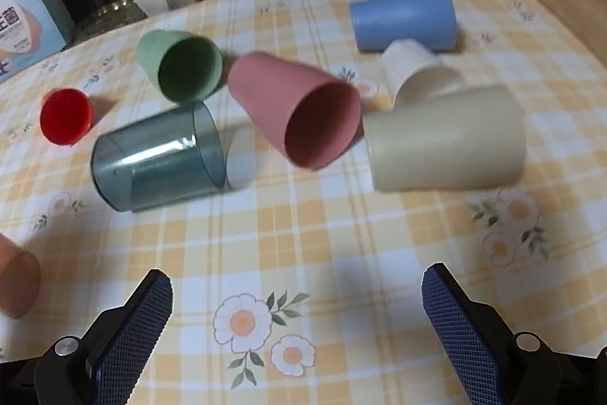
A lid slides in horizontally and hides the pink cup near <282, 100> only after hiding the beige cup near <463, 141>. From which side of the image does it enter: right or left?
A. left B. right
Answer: B.
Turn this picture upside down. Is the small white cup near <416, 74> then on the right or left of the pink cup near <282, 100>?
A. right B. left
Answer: B.
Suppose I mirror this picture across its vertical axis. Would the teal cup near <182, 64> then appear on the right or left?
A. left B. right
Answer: B.
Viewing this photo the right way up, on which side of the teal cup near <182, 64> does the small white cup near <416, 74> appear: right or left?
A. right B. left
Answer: A.
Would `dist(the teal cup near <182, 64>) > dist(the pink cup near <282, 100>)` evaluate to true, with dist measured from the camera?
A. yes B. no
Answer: A.
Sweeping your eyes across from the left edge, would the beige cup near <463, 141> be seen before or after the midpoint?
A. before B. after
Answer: B.
